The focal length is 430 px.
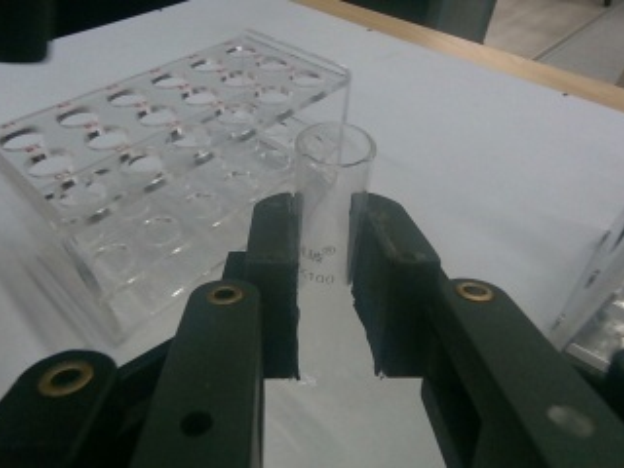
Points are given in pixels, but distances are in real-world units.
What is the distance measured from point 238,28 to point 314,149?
15.83 inches

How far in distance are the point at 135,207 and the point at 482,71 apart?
34.0 centimetres

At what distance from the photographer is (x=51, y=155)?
0.160 meters

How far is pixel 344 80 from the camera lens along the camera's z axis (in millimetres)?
210

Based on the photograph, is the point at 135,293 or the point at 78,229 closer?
the point at 78,229

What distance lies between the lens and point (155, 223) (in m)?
0.179

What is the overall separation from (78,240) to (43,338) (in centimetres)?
6.3

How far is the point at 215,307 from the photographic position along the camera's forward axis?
0.225ft

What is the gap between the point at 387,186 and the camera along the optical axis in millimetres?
265

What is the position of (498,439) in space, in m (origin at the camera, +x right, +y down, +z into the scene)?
(0.023, 0.026, 0.053)

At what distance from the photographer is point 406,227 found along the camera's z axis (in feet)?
0.292

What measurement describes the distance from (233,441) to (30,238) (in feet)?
0.751

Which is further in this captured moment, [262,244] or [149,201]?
[149,201]

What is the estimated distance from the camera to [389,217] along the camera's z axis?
0.092 metres

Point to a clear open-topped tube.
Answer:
(330, 170)

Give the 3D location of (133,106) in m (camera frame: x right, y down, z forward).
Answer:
(-0.081, -0.058, 0.190)

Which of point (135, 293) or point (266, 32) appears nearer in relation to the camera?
point (135, 293)

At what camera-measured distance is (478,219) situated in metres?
0.248

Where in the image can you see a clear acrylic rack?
[153, 166]
